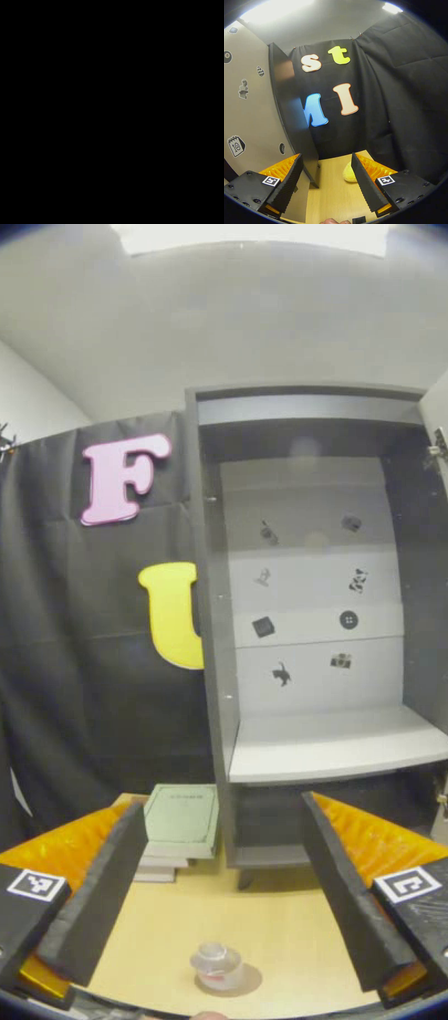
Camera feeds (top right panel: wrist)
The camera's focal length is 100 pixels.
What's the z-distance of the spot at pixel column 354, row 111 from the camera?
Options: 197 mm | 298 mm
298 mm
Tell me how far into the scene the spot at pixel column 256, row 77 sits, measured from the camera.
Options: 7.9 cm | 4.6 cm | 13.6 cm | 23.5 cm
7.9 cm
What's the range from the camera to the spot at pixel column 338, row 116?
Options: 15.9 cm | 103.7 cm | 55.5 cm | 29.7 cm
29.7 cm
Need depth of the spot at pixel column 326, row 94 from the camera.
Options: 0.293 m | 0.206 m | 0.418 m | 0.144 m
0.293 m
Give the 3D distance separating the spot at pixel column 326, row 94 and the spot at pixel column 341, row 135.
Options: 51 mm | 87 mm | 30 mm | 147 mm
147 mm
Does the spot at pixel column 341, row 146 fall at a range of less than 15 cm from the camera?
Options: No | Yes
No
